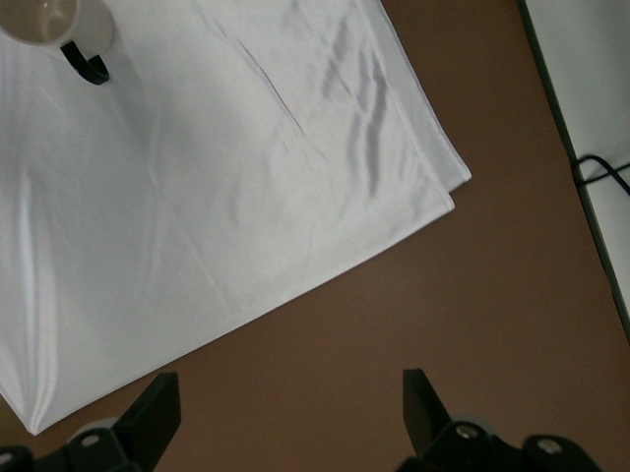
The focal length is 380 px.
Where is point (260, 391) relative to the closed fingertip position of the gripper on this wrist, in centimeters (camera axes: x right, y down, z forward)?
(-7.3, 16.8, 39.6)

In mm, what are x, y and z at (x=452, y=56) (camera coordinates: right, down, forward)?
(176, -237, 494)

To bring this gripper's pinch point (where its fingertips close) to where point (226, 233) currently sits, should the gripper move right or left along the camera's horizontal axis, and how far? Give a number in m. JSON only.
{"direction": "left", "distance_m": 0.111}

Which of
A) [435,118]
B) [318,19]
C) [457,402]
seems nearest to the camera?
[318,19]

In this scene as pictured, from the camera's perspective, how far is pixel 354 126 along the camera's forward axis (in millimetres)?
499

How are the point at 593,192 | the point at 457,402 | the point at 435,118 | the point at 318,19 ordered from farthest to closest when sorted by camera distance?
the point at 457,402, the point at 593,192, the point at 435,118, the point at 318,19

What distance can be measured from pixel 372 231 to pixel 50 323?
18.05 inches

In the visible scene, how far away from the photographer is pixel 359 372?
56.5cm

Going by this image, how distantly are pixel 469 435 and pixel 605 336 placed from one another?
639mm

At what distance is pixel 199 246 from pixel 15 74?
0.302 meters

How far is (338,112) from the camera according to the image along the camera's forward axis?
0.495 metres

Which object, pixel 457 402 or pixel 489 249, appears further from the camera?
pixel 457 402

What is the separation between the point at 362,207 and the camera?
0.520 metres

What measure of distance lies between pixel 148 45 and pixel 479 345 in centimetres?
61.4

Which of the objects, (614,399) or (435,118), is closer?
(435,118)

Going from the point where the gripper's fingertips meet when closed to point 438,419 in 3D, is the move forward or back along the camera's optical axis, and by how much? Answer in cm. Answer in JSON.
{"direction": "back", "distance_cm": 5.0}

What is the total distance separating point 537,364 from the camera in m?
0.585

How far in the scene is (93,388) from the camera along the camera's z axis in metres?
0.536

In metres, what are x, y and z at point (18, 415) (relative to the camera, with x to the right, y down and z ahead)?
(-0.423, 0.252, 0.535)

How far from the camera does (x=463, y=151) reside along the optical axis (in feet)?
1.697

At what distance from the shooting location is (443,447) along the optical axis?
0.321ft

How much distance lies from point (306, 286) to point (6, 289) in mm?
402

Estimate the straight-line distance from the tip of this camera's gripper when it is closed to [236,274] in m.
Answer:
0.375

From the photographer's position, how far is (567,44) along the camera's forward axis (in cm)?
50.0

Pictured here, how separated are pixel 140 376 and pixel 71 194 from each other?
10.52 inches

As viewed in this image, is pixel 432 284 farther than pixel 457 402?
No

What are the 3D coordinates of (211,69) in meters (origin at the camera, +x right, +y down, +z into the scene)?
(-0.133, -0.211, 0.475)
